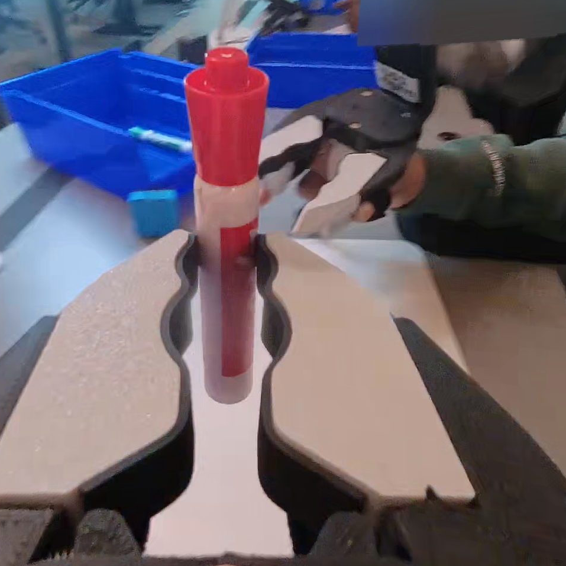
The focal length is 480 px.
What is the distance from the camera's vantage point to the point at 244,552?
0.918 ft

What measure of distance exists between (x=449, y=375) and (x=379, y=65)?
0.348 metres

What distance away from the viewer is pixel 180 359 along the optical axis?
88 mm

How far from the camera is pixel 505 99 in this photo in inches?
43.23

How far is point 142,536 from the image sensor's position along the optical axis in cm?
27.7

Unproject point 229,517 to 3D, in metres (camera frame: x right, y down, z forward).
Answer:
(-0.035, 0.144, 0.294)

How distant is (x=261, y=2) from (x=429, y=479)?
6.155 feet

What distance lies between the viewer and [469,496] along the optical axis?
0.068 metres

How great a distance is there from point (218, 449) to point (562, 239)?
384 millimetres

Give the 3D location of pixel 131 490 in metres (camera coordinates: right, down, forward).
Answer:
(-0.022, 0.030, 0.067)

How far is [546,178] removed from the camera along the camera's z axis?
45.6cm

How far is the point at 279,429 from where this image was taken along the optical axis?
2.89 inches

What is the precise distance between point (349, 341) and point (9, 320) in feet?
1.352

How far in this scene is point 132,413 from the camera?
7.3 cm

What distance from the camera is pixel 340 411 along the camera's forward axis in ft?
0.255

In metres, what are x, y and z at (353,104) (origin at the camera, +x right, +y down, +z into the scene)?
(0.055, -0.146, 0.395)
